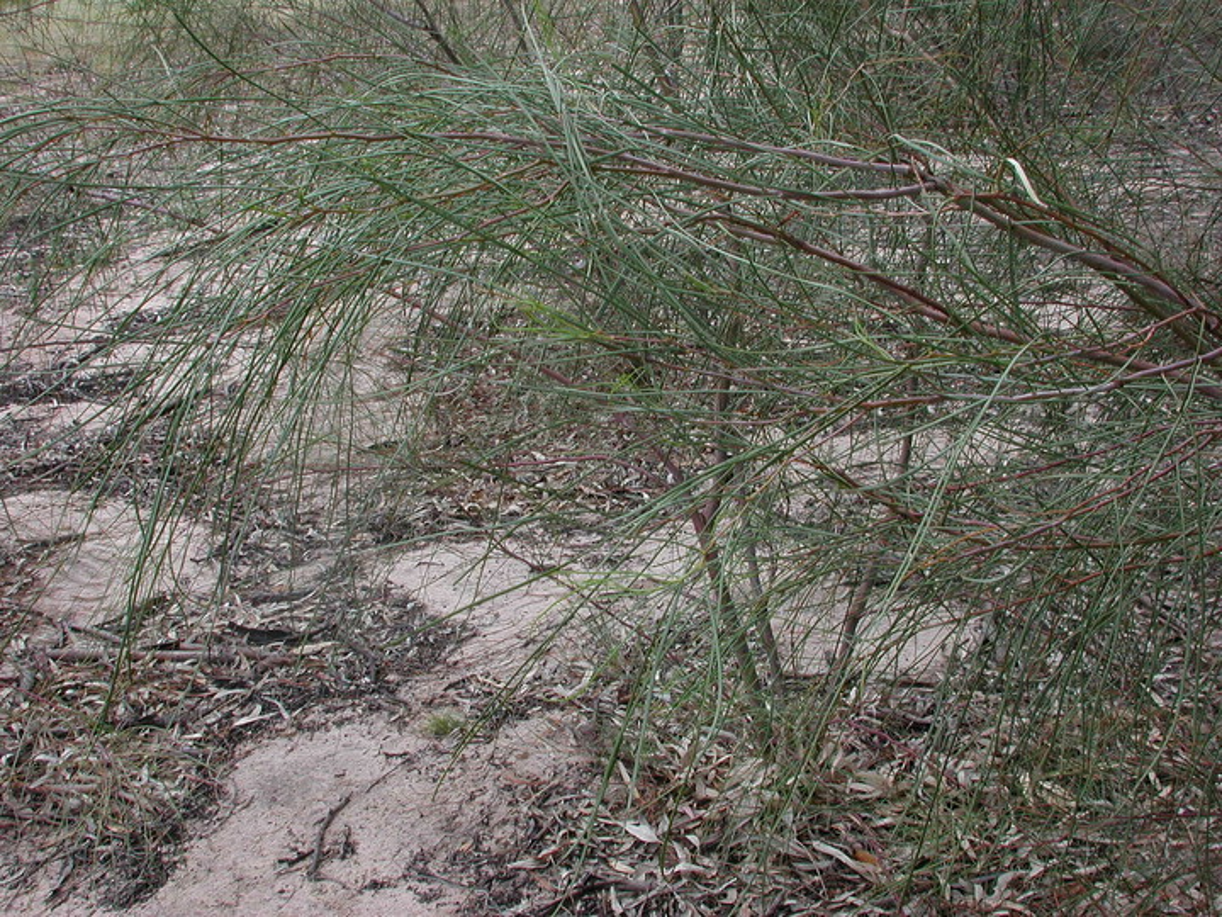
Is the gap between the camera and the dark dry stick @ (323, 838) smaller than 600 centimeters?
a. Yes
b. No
a
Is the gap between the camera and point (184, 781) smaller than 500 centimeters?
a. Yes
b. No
a
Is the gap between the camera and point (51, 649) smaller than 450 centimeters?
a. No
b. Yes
b
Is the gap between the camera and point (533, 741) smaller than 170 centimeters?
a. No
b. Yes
a
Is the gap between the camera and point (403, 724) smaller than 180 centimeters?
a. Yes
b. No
b
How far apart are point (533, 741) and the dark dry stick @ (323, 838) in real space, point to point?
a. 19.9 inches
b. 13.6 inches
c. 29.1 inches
b
